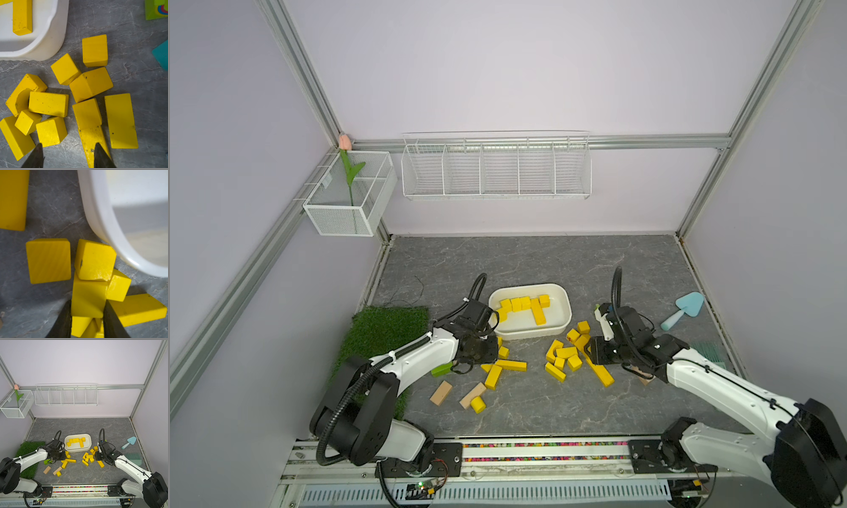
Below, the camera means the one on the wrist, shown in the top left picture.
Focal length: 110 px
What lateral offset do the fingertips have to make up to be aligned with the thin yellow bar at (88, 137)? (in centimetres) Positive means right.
2.7

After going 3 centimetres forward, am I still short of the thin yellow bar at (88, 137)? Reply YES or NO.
YES.

